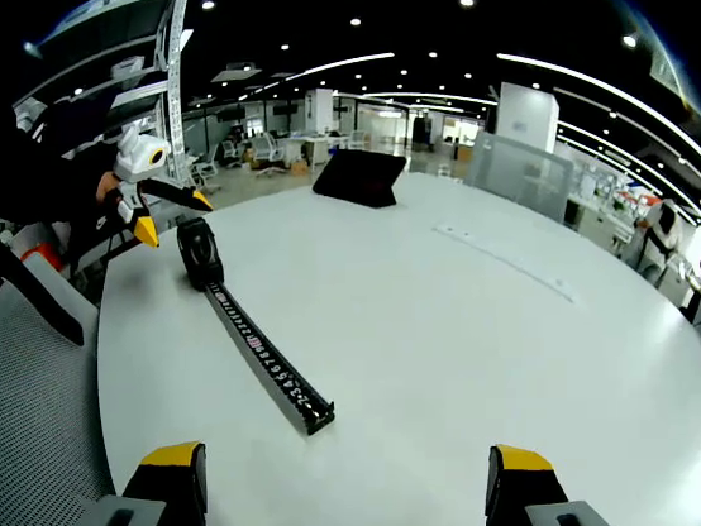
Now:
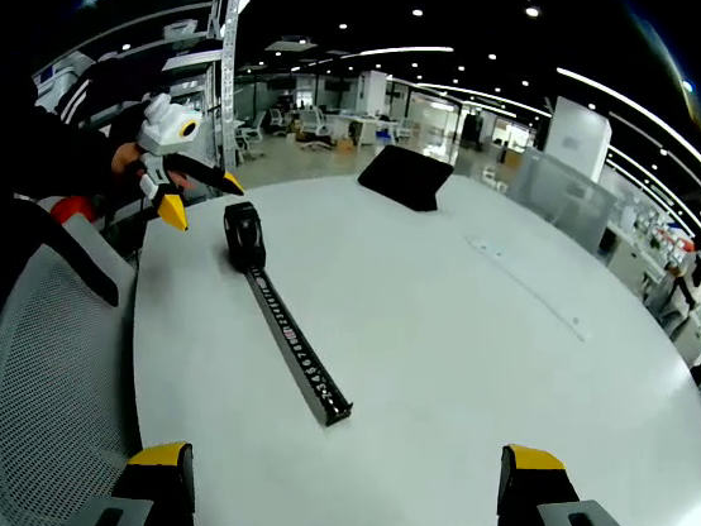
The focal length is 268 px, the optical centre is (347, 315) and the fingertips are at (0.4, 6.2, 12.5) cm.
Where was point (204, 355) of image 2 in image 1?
[168, 376]
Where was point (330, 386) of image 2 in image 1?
[306, 389]
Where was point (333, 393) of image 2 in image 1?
[310, 397]
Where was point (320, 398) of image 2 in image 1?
[296, 405]
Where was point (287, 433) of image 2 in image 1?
[267, 445]
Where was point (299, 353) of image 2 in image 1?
[266, 360]
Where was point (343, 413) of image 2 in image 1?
[325, 417]
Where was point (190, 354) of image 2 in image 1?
[153, 376]
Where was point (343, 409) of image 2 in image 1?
[324, 412]
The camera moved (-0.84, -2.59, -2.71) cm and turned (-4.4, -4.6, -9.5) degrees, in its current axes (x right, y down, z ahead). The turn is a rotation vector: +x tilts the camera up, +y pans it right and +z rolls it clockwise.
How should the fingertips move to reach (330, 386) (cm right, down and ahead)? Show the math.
Same point in image 1: (306, 389)
Lens distortion: small
With the camera's turn undone = (306, 389) rotated by (4.4, 4.6, 9.5) degrees = (319, 361)
Shift in y = 361 − 386 = -25 px
Pixels from centre = 361 − 315 = 46 px
Depth = (focal length × move down − pixels from centre × move ahead) / shift = (268 × (-2.59) − 46 × (-2.71)) / (-25) = (-694.12 − (-124.66)) / (-25) = -569.46 / (-25) = 22.8 cm
Right of the camera ≈ -1.5 cm
Down from the camera ≈ 6.2 cm
From the fingertips = (right, down, depth) − fingertips = (-1.5, 6.2, 22.8) − (0.4, 6.2, 12.5) = (-1.9, 0.0, 10.3) cm
Is that point where the fingertips would close? no
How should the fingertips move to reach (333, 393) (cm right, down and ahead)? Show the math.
Same point in image 1: (310, 397)
Lens distortion: small
With the camera's turn undone = (310, 397) rotated by (4.4, 4.6, 9.5) degrees = (321, 369)
Shift in y = 369 − 393 = -24 px
Pixels from centre = 369 − 315 = 54 px
Depth = (focal length × move down − pixels from centre × move ahead) / shift = (268 × (-2.59) − 54 × (-2.71)) / (-24) = (-694.12 − (-146.34)) / (-24) = -547.78 / (-24) = 22.8 cm
Right of the camera ≈ -1.3 cm
Down from the camera ≈ 6.9 cm
From the fingertips = (right, down, depth) − fingertips = (-1.3, 6.9, 22.8) − (0.4, 6.2, 12.5) = (-1.7, 0.7, 10.3) cm
Is that point where the fingertips would close? no
